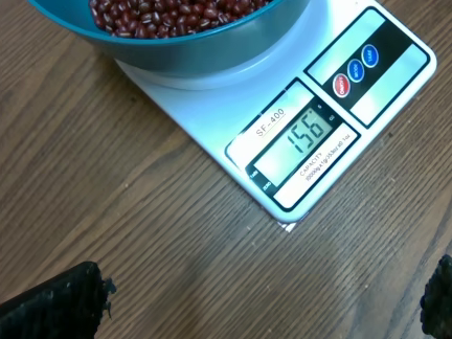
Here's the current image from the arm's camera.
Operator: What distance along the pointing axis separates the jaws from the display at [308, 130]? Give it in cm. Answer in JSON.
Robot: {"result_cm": 13.0}
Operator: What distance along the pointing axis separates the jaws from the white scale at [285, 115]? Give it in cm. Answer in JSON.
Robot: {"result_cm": 13.5}
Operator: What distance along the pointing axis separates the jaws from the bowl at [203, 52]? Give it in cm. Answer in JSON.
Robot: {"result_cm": 9.0}
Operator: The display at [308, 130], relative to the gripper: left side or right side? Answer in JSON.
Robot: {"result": "right"}
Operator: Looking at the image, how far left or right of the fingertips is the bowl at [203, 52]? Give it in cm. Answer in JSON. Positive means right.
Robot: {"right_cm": -3.0}
